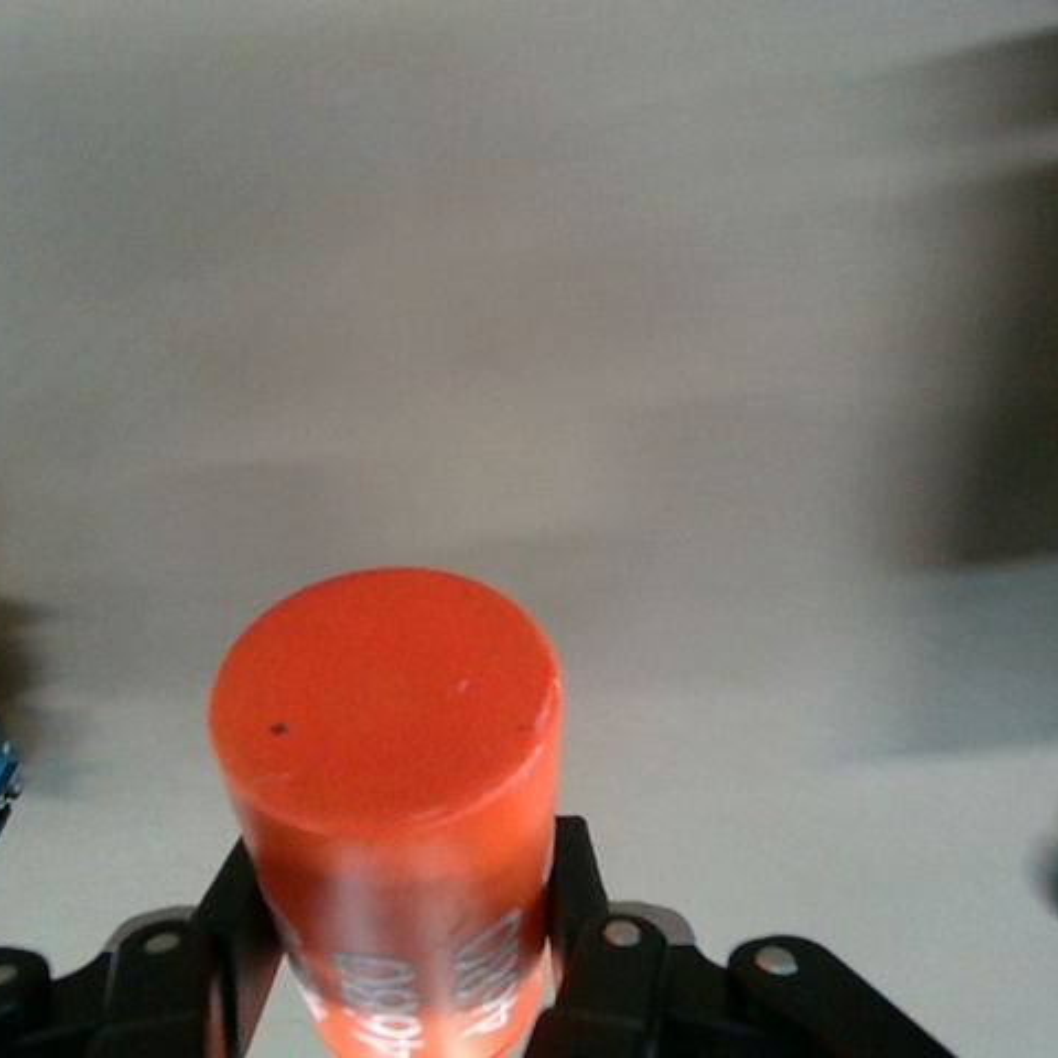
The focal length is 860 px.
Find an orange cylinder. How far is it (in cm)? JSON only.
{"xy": [389, 706], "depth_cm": 10.7}
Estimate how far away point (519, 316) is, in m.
0.173
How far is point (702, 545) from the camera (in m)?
0.206
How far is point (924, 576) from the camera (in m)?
0.210
